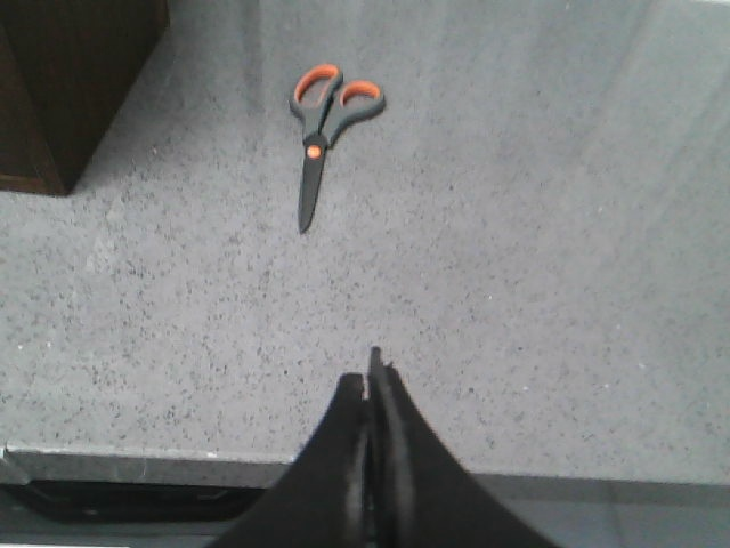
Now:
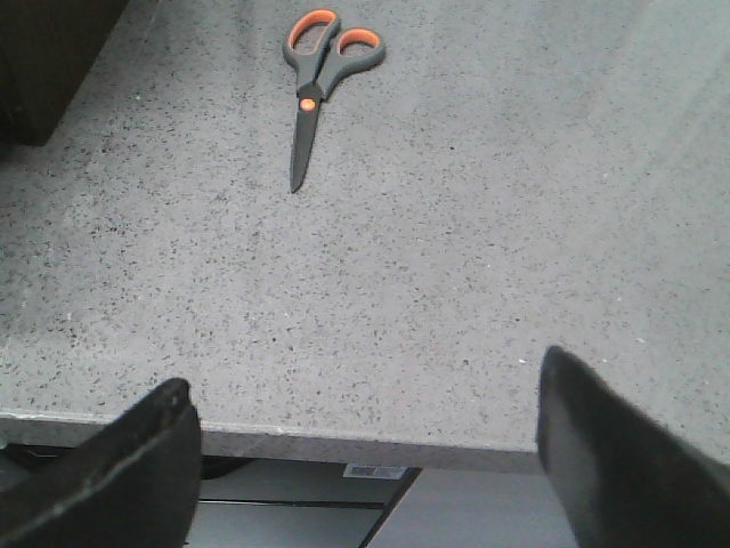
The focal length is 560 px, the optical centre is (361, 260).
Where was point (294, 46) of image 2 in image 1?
[300, 99]
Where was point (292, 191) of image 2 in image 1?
[300, 232]
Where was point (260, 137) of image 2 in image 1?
[269, 183]
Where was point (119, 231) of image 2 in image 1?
[138, 273]
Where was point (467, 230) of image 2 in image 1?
[468, 263]
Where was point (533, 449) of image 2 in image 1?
[540, 473]
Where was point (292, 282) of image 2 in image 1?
[302, 317]
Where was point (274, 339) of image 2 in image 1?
[285, 372]
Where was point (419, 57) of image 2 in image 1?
[417, 105]
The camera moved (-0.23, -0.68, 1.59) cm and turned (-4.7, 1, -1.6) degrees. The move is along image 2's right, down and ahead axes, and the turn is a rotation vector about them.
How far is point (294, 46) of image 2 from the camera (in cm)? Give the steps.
Same point in image 1: (300, 99)
Lens distortion: small
Without the rotation = (300, 99) rotated by (4.7, -1, 1.6) degrees = (294, 46)
Parallax in x = 294 - 294 = 0 px, too small to triangulate
Depth ≈ 45.5 cm
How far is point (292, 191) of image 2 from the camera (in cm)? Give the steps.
Same point in image 1: (300, 232)
Lens distortion: small
Without the rotation = (300, 232) rotated by (4.7, -1, 1.6) degrees = (291, 184)
Parallax in y = 184 - 191 = -7 px, too small to triangulate
Depth ≈ 35.9 cm
